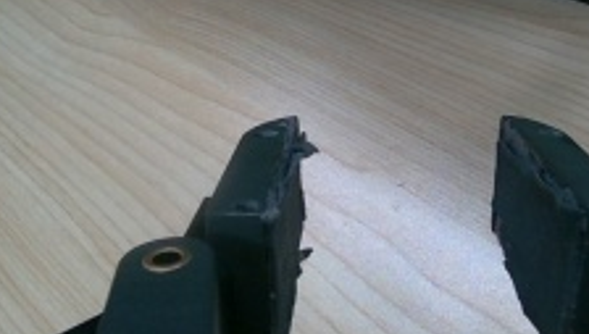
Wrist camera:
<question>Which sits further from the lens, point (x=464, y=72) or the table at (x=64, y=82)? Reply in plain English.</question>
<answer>I'd go with the table at (x=64, y=82).</answer>
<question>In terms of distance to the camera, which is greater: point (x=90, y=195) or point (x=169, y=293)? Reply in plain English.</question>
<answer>It's point (x=90, y=195).</answer>
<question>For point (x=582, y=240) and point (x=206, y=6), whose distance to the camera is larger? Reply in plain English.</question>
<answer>It's point (x=206, y=6).</answer>
